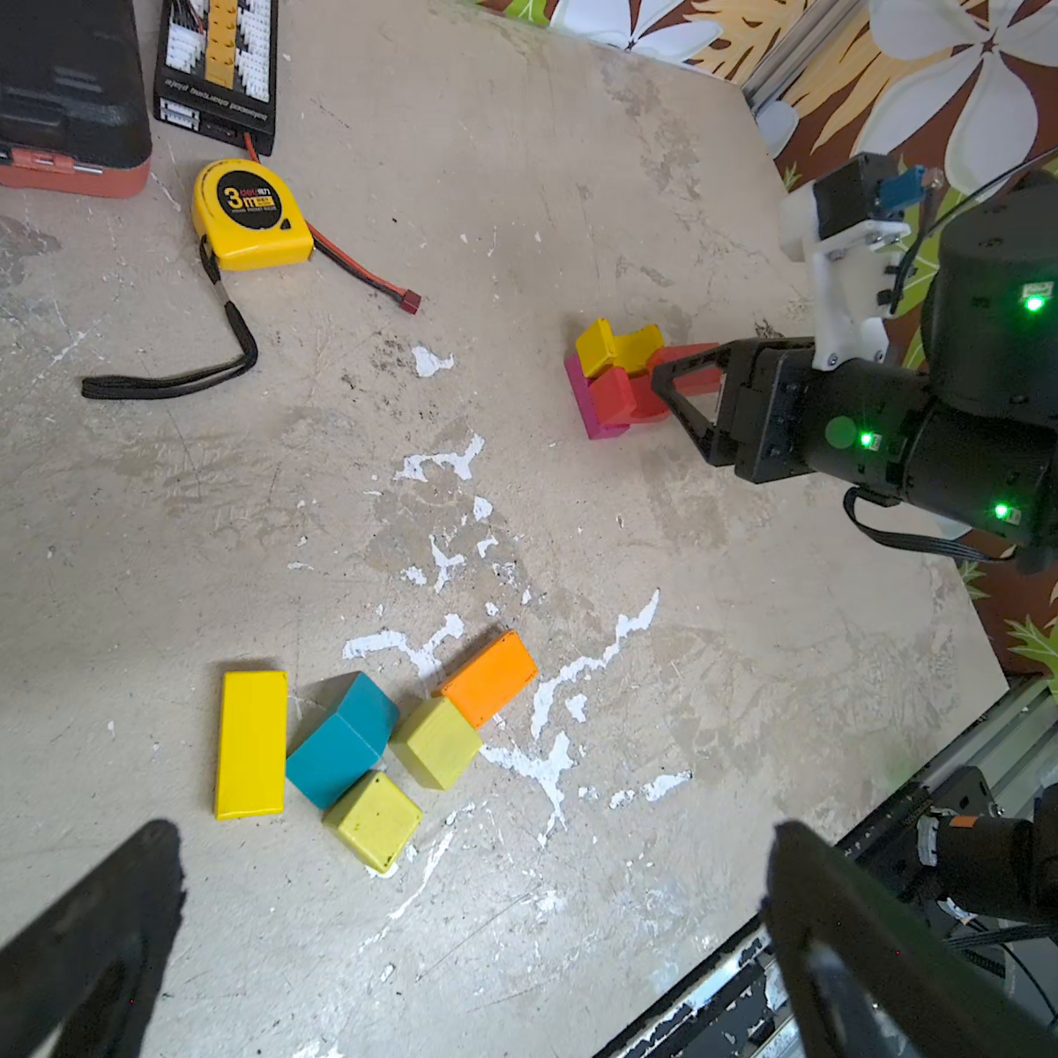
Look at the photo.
[request] To place the orange brick at pixel (498, 674) at the yellow brick at pixel (257, 692), which direction across the image would it travel, left or right?
[reply] Left
[request] what's the camera-frame offset from the teal block at pixel (339, 751) to the orange brick at pixel (498, 674) (left/right, up/down, forward/back)? Use centimeters. Round it.
[reply] Right by 8 cm, up by 2 cm, forward by 5 cm
[request] Is the yellow brick at pixel (257, 692) narrower than a width of 1 cm?
[reply] No
